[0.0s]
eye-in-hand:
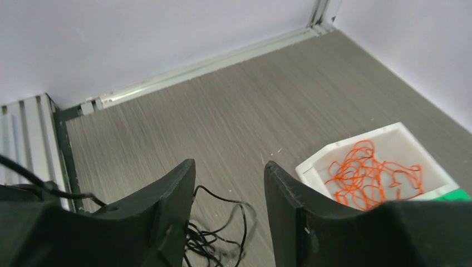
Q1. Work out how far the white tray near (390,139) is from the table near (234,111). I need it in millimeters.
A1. 279 mm

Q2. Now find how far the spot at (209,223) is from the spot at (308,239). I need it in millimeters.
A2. 329 mm

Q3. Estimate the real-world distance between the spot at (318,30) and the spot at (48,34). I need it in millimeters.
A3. 635 mm

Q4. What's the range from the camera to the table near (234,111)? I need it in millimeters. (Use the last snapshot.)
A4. 490 mm

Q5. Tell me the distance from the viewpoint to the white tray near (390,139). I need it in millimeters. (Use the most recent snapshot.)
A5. 390 mm

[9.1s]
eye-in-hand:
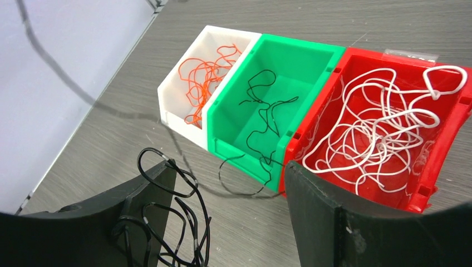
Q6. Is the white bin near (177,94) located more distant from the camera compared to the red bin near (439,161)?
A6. Yes

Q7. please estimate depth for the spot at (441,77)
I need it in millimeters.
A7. 222 mm

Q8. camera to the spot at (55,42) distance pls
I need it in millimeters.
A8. 585 mm

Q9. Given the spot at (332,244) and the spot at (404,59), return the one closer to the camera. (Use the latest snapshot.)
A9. The spot at (332,244)

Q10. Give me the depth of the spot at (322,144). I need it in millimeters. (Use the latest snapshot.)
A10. 297 mm

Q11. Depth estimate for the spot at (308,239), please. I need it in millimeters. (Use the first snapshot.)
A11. 62 mm

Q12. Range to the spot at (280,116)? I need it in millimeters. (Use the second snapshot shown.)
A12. 359 mm

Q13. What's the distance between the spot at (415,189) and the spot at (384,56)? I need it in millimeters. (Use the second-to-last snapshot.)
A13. 376 mm

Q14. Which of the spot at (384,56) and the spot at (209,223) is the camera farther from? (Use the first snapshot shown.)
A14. The spot at (384,56)

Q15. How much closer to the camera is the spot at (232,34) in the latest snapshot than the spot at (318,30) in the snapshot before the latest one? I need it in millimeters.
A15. 303 mm

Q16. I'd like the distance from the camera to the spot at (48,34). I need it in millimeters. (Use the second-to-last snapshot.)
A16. 417 mm

